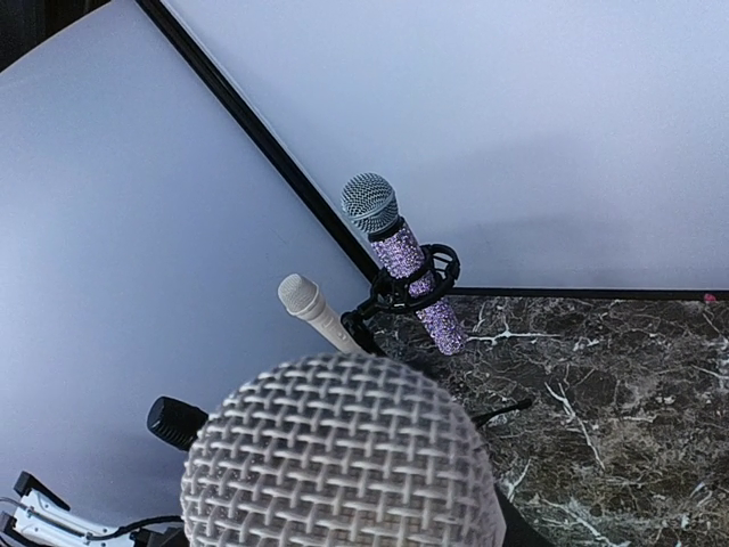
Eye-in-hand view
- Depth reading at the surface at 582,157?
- It's 44.5 cm away.
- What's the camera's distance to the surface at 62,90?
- Close to 51.8 cm.
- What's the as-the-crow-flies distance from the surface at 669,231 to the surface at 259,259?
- About 74.3 cm.
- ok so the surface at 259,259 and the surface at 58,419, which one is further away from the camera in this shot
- I'd go with the surface at 259,259.
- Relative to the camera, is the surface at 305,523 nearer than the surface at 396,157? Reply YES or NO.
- YES.
